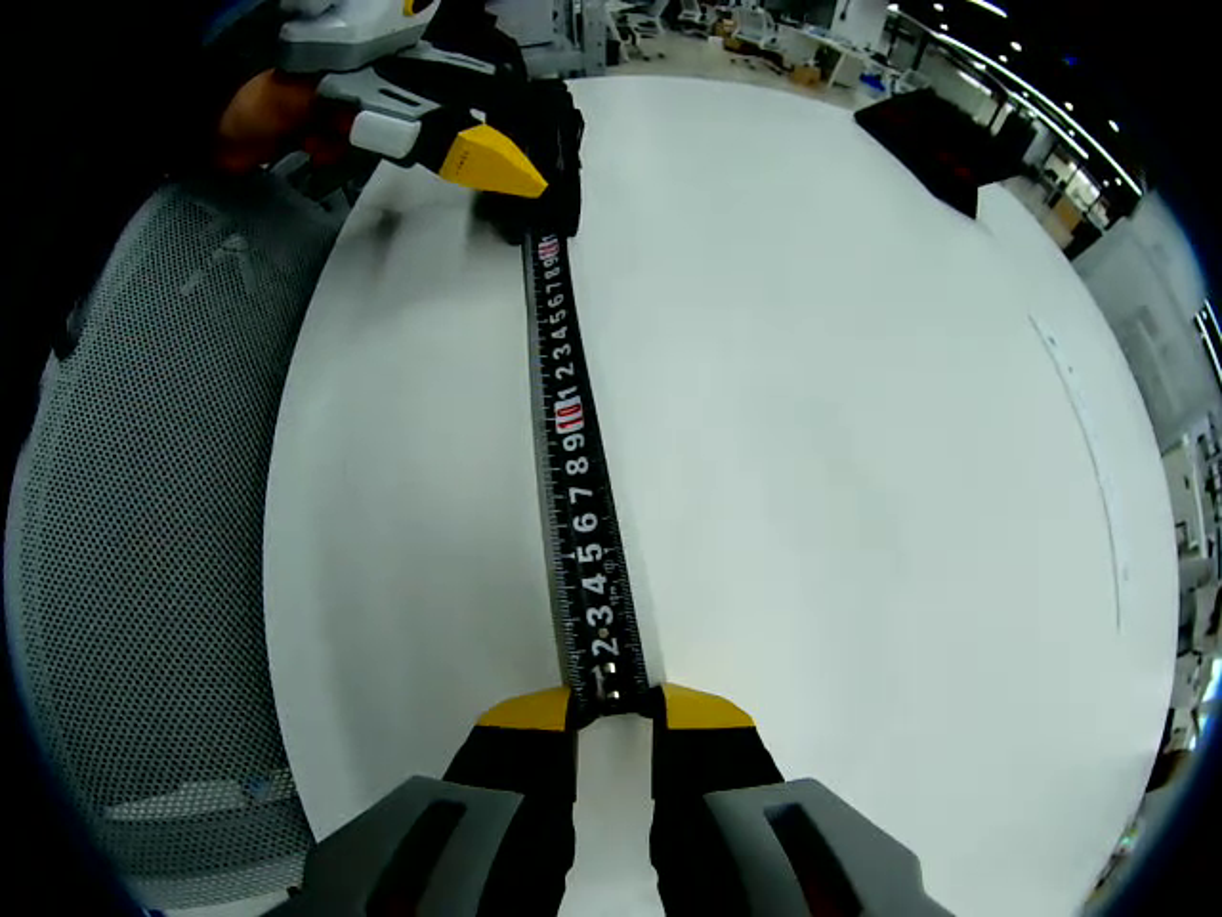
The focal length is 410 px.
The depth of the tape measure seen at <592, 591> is 0.115m.
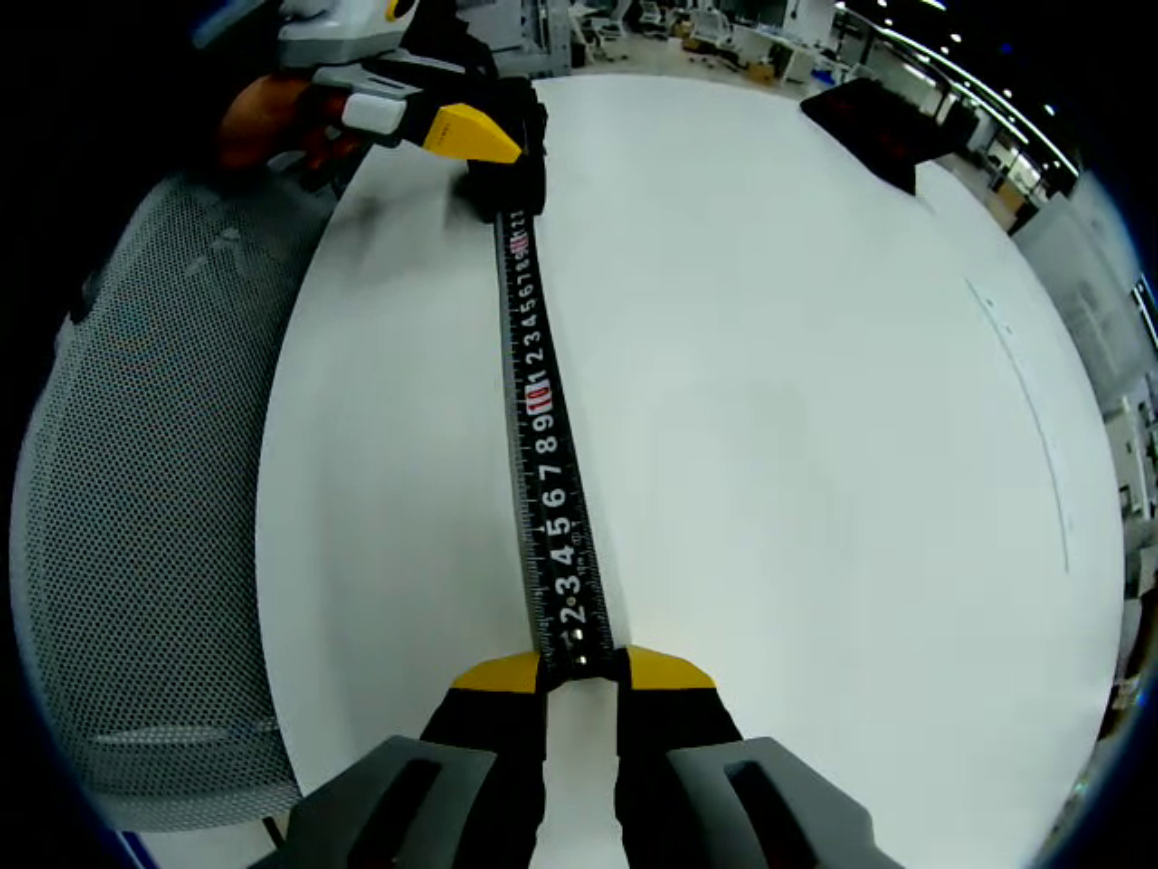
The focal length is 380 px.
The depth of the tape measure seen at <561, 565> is 0.115m.
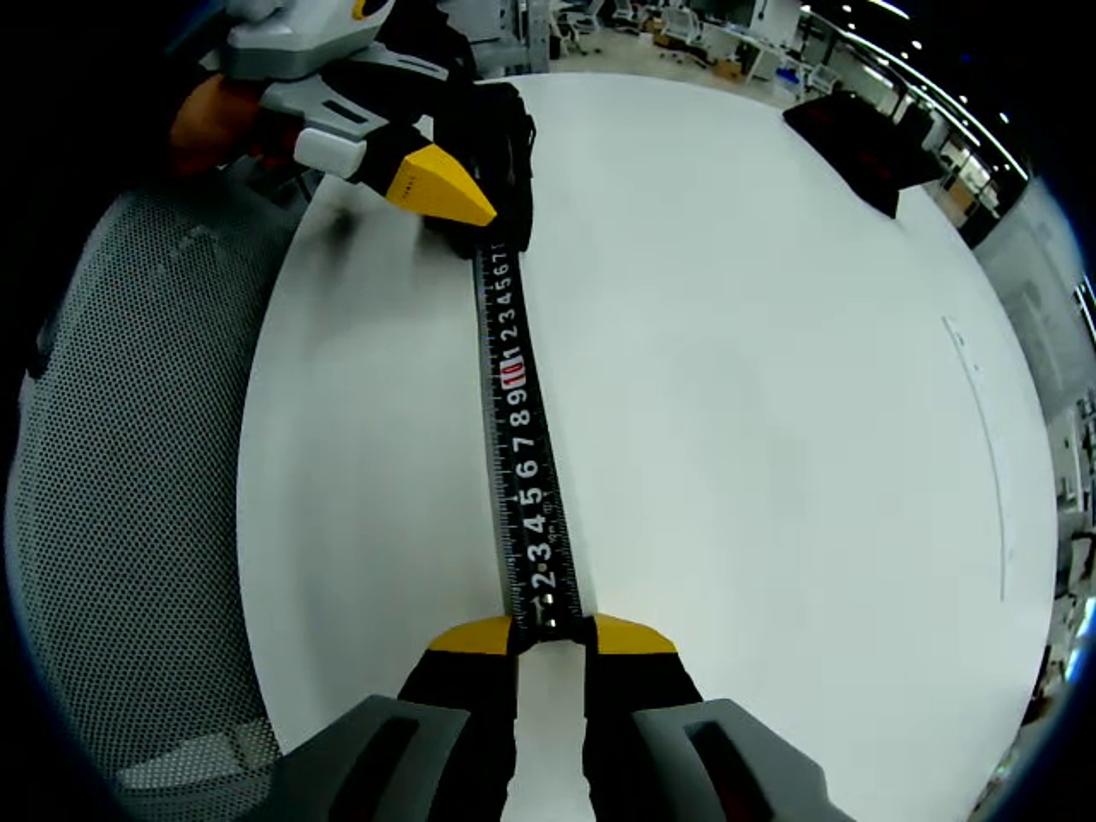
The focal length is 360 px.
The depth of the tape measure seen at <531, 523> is 0.115m.
